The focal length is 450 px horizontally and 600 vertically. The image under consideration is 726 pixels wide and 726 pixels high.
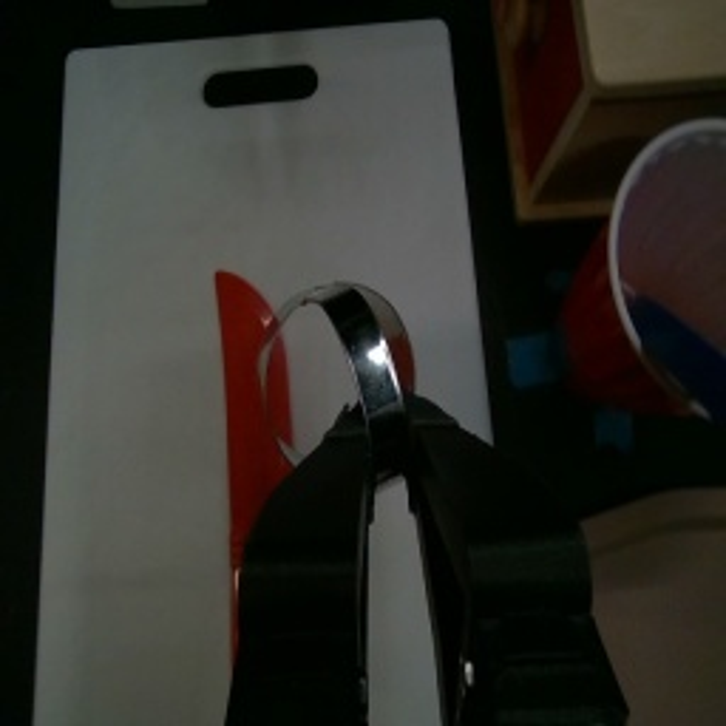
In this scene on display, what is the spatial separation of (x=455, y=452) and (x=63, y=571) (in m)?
0.26

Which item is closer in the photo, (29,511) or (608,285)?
(608,285)

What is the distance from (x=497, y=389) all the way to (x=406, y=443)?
176 mm

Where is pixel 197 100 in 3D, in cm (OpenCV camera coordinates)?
(-11.8, -13.6, 30.9)

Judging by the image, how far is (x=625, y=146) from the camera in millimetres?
242

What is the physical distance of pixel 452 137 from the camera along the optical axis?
0.31 metres

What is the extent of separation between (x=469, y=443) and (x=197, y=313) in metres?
0.22

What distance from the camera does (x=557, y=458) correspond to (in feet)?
0.88

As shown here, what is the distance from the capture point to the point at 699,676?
0.24 metres

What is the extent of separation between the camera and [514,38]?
0.26 meters

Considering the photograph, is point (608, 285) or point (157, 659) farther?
point (157, 659)

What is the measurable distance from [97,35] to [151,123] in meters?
0.07

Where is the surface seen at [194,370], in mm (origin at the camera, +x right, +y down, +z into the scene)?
(-105, 4, 273)

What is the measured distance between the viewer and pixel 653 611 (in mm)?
250

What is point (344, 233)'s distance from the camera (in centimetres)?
29.3

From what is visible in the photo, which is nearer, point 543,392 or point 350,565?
point 350,565

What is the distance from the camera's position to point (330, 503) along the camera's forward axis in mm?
83

